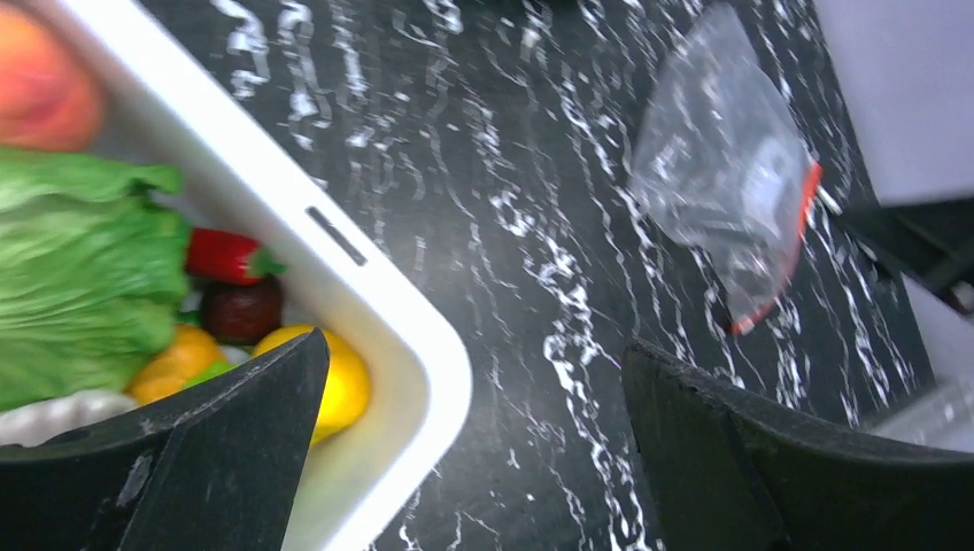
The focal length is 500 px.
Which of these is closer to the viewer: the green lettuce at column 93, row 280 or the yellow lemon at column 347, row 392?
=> green lettuce
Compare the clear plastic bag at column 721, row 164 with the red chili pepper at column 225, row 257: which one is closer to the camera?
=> red chili pepper
